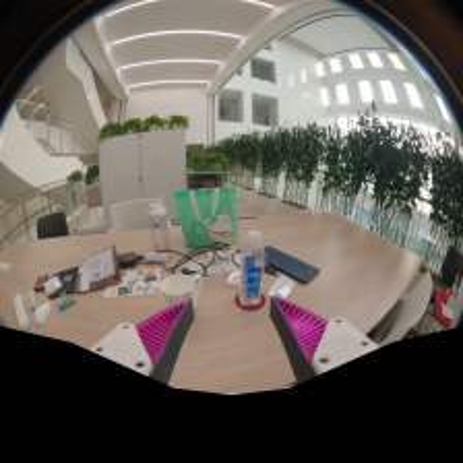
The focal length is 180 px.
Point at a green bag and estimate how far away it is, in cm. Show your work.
Location: (205, 215)
Edges: (204, 188), (207, 244)
Size in the image = sqrt((207 - 204)^2 + (244 - 188)^2) = 56 px
True size ≈ 24.7 cm
Distance from the camera = focal length * true size / size in the image = 180 * 24.7 / 56 = 79.4 cm
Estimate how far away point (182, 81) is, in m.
5.552
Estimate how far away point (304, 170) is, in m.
2.837
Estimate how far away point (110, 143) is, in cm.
220.3
